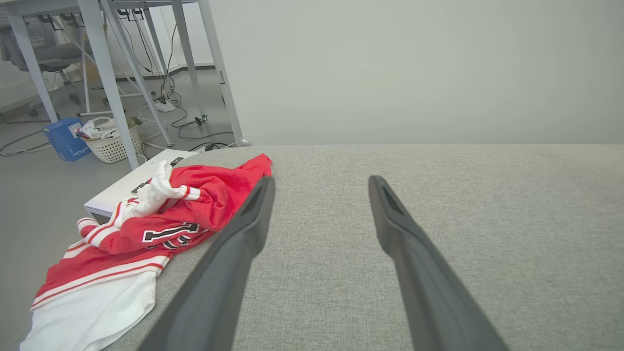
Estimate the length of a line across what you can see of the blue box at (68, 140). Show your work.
Physical size ≈ 20.5 cm
Endpoints: (59, 121), (77, 158)
Size in pixels = √((77 - 59)² + (158 - 121)²) = 41 px
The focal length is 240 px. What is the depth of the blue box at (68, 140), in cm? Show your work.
Depth = focal length · physical size / size in pixels = 240 · 20.5 / 41 = 120.0 cm
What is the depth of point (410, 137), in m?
0.671
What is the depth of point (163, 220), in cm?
25.8
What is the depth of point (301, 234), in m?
0.280
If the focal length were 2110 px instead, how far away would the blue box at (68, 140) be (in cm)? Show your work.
Depth = focal length · physical size / size in pixels = 2110 · 20.5 / 41 = 1055.0 cm
